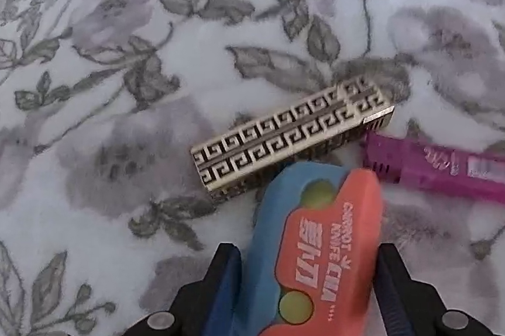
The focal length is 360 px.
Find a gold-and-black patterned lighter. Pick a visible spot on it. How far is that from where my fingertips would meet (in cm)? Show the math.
Where the fingertips would meet: at (303, 254), depth ≈ 13.1 cm
Gold-and-black patterned lighter: at (235, 162), depth ≈ 13.2 cm
Ahead = object depth − fingertip depth = 13.2 − 13.1 = 0.1 cm
Right of the fingertips ≈ -2.5 cm
Down from the fingertips ≈ -3.5 cm
Distance = √(ahead² + right² + down²) = √(0.1² + (-2.5)² + (-3.5)²) = 4.3 cm
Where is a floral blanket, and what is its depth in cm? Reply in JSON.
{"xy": [20, 191], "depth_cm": 14.0}
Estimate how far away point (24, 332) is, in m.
0.111
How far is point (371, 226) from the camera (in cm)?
11.5
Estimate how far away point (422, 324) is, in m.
0.078
